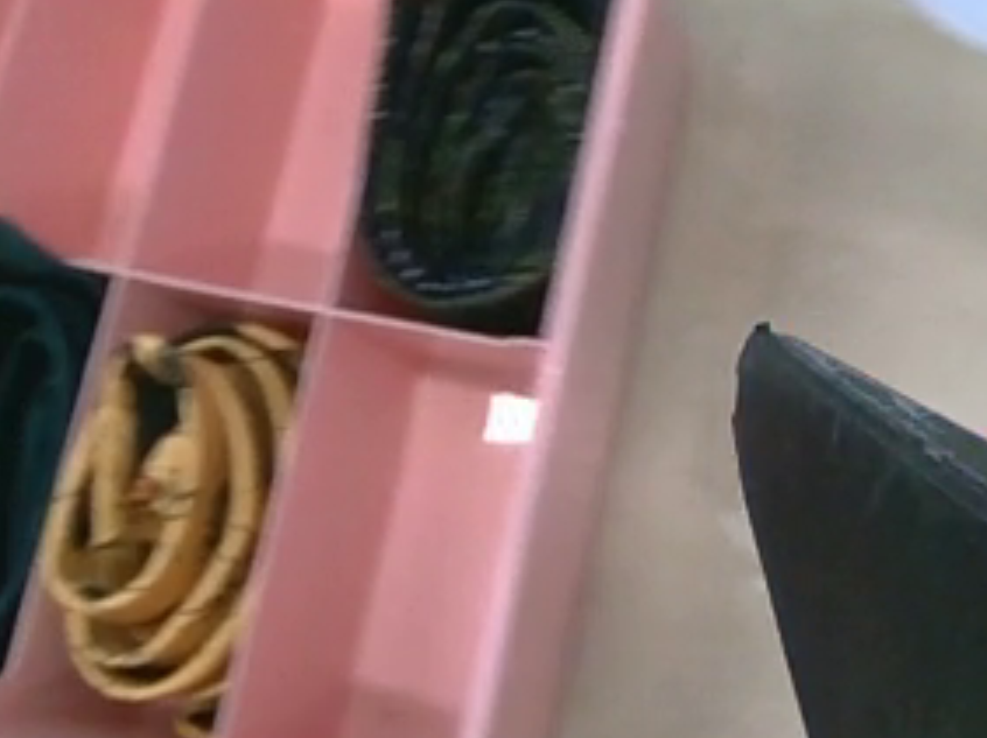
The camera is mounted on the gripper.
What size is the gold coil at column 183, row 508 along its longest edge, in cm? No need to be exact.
9 centimetres.

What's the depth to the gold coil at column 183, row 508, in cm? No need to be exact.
31 centimetres.

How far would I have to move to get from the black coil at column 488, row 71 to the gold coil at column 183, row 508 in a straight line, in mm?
123 millimetres.

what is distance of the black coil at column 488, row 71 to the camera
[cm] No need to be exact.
33 centimetres.

